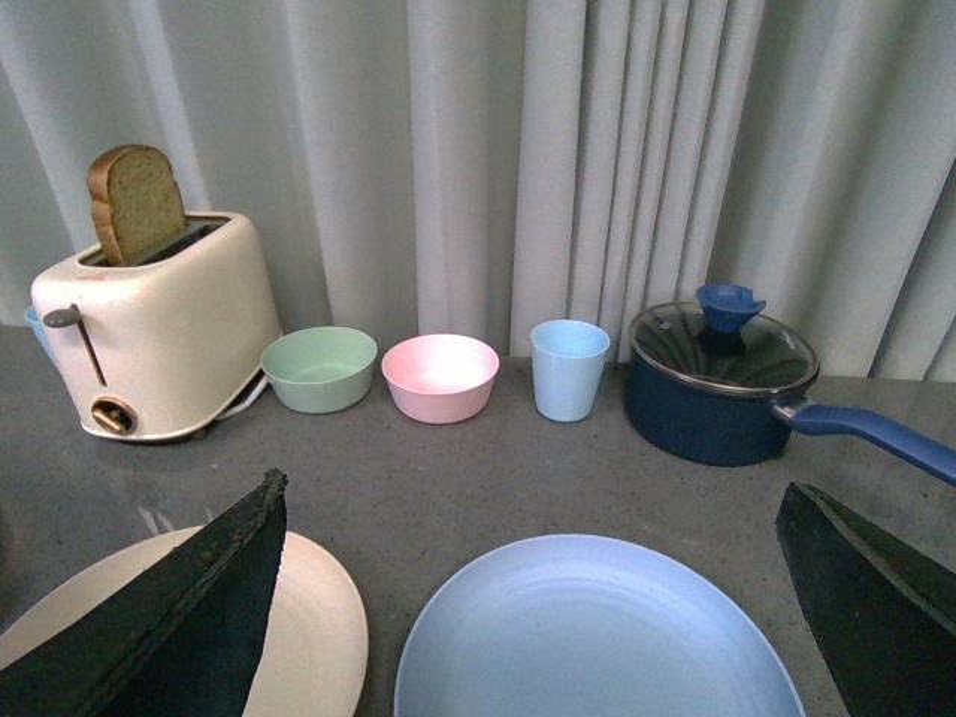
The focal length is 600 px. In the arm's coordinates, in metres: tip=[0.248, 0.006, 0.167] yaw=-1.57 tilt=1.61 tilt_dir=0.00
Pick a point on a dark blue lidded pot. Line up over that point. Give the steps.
Dark blue lidded pot: at (717, 389)
Going straight down, the gripper lands: below the picture
Gap right in the picture ≈ 0.182 m
Gap up in the picture ≈ 0.343 m
Picture right, in the arm's axes = (cos(yaw), sin(yaw)) = (cos(-1.57), sin(-1.57)) = (0.001, -1.000)
Picture up, in the arm's axes = (-sin(yaw), cos(yaw)) = (1.000, 0.001)
Move = gap right × picture right + gap up × picture up = 0.182 × (0.001, -1.000) + 0.343 × (1.000, 0.001) = (0.343, -0.182) m
Target = tip + move = (0.248, 0.006) + (0.343, -0.182) = (0.591, -0.176) m
Length of the move = √(0.343² + (-0.182)²) = 0.388 m
Lined up to begin with (within 0.02 m)? 0.388 ≥ 0.02, so no
